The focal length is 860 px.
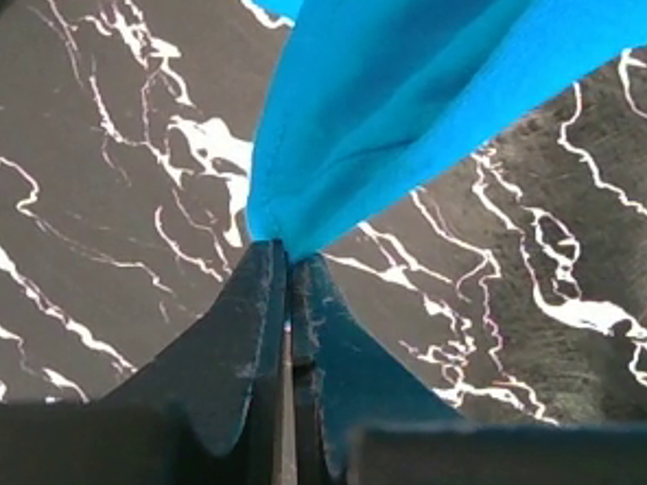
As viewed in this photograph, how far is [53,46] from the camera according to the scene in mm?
285

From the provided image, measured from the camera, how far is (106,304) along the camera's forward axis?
1.202 feet

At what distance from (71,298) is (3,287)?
0.032 metres

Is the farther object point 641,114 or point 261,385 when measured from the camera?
point 641,114

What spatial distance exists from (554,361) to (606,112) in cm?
11.2

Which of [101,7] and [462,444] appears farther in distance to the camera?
[101,7]

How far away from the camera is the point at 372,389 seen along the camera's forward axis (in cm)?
8.5

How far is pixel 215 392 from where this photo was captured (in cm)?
8.4

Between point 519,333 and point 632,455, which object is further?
point 519,333

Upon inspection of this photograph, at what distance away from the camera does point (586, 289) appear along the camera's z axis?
1.006 ft

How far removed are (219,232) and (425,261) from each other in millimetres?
78

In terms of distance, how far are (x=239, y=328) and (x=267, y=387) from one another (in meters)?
0.016

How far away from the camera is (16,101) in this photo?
0.996ft

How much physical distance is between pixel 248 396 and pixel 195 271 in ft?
0.866

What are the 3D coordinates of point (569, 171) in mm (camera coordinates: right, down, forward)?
(79, -23, 276)

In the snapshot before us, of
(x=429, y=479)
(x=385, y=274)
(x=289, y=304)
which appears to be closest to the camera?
(x=429, y=479)

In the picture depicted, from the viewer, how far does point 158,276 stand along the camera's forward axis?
1.140 ft

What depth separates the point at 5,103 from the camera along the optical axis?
0.305 meters

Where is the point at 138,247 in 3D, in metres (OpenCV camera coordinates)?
(-0.074, 0.002, 0.339)

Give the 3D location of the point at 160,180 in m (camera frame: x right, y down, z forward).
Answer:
(-0.060, -0.023, 0.314)

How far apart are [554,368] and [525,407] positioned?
26 millimetres

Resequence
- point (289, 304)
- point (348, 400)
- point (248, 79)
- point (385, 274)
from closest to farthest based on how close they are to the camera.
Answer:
1. point (348, 400)
2. point (289, 304)
3. point (248, 79)
4. point (385, 274)

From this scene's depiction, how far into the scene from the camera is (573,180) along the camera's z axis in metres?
0.278
